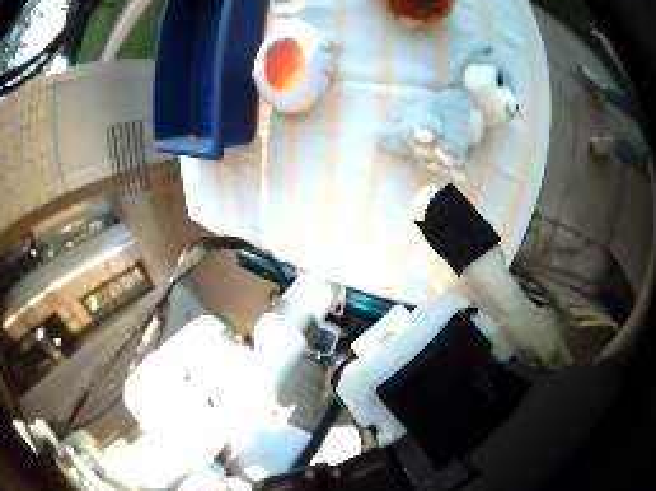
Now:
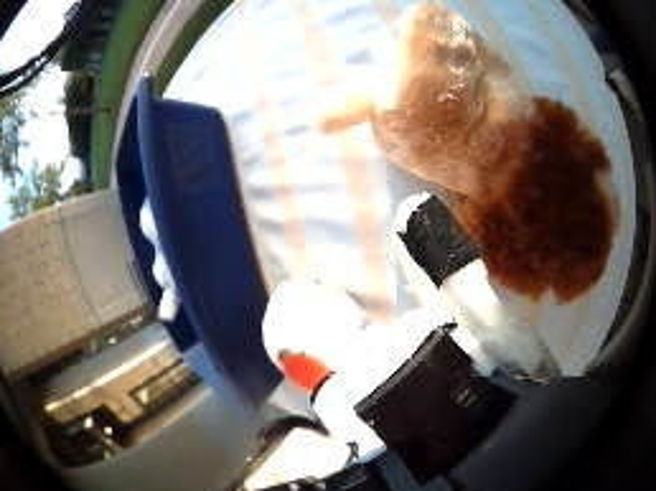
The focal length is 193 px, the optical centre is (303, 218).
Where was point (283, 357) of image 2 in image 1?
[271, 49]
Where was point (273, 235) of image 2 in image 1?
[281, 20]
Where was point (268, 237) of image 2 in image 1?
[277, 22]
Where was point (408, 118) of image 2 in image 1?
out of view
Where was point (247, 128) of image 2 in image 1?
out of view
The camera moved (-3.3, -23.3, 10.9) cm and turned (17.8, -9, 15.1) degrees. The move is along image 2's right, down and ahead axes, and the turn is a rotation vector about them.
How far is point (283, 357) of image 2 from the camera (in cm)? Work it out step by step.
In image 1: (271, 49)
Lens distortion: too large to triangulate
Estimated depth ≈ 13.1 cm
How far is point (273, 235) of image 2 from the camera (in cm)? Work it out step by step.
In image 1: (281, 20)
Lens distortion: too large to triangulate
Estimated depth ≈ 19.4 cm
